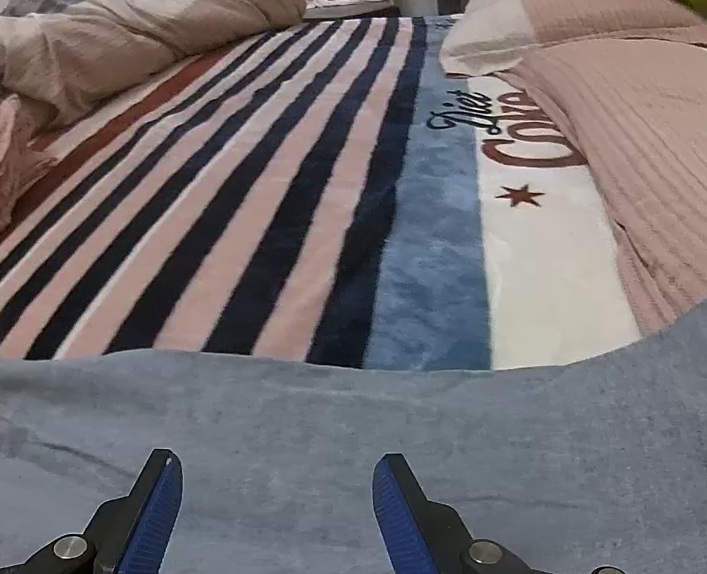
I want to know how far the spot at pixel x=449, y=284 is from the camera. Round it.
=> 11 inches.
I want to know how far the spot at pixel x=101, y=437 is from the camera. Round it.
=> 8 inches.
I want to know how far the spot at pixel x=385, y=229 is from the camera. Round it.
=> 13 inches.
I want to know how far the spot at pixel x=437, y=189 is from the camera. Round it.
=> 14 inches.
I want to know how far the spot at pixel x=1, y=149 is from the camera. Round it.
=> 17 inches.
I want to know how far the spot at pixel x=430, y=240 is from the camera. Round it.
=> 12 inches.
